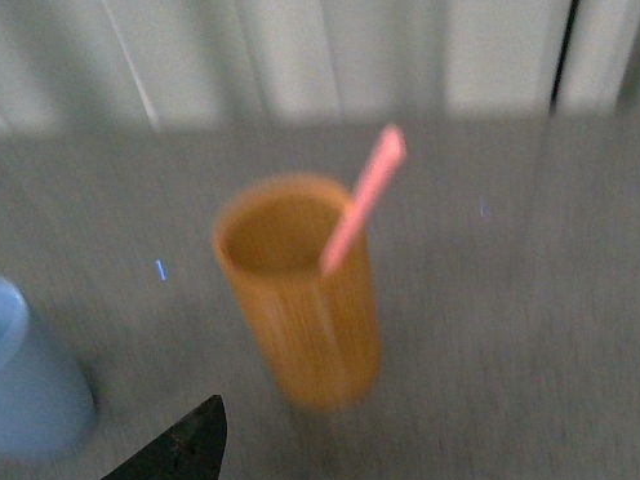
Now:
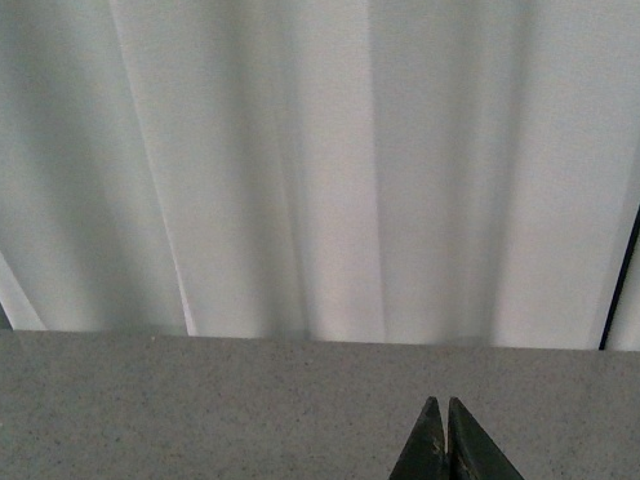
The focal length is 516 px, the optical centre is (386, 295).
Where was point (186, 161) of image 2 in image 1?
out of view
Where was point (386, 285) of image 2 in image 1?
[334, 45]
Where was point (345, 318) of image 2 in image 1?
[298, 86]
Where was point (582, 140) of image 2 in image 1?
out of view
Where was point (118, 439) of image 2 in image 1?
[99, 207]
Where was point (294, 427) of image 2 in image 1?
[259, 185]
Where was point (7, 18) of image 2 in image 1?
out of view
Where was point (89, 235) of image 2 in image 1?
[22, 11]
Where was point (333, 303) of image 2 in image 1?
[285, 72]
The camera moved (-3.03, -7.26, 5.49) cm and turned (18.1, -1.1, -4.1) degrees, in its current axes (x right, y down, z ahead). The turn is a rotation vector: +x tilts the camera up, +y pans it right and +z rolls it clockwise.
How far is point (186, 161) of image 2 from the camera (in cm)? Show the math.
In image 1: out of view, so can't triangulate
Estimated depth ≈ 45.2 cm
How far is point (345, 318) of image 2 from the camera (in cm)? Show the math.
In image 1: (298, 86)
Lens distortion: small
Corrected for the turn = (298, 86) rotated by (-18.1, 1.1, 4.1) degrees = (323, 255)
Disparity in y = 255 - 318 = -63 px
Pixels from centre = 255 - 295 = -40 px
Depth = (focal length · move down - pixels from centre · move ahead) / disparity = (516 · (-7.26) - (-40) · 5.49) / (-63) = (-3746.16 - (-219.6)) / (-63) = -3526.56 / (-63) = 56.0 cm
